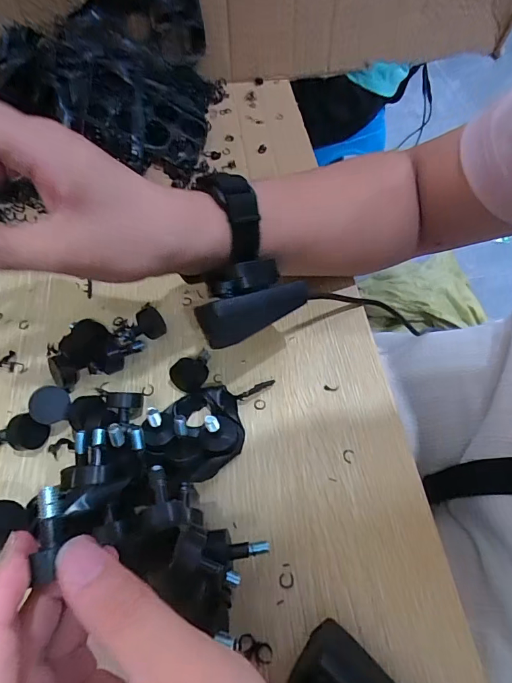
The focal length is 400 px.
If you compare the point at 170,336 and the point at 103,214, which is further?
the point at 170,336

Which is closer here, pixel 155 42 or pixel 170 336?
pixel 170 336

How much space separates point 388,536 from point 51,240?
0.818ft

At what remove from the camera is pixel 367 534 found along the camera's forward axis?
0.246 meters

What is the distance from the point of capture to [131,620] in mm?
130

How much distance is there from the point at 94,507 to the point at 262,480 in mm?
103

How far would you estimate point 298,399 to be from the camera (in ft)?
0.956

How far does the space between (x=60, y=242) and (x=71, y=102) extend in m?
0.277

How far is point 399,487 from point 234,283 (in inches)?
6.58

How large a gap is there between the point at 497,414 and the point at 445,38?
54.5 centimetres

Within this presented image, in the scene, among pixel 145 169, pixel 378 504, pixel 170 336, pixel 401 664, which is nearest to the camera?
pixel 401 664

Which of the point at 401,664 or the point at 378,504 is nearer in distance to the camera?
the point at 401,664

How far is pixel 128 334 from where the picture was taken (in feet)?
1.034

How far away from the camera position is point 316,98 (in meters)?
0.751

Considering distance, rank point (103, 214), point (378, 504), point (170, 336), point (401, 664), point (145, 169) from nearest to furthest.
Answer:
1. point (103, 214)
2. point (401, 664)
3. point (378, 504)
4. point (170, 336)
5. point (145, 169)

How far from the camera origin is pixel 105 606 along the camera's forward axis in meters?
0.132

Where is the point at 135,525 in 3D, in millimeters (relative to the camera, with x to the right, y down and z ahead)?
(-60, 91, 201)

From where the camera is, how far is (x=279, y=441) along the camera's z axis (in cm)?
27.5

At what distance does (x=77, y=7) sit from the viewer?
0.411 m

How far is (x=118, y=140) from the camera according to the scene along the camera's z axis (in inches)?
15.34

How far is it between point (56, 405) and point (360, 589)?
222 mm

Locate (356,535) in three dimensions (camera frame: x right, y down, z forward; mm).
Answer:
(61, 118, 246)

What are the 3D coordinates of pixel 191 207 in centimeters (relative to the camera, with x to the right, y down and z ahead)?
(-3.6, -7.5, 22.7)
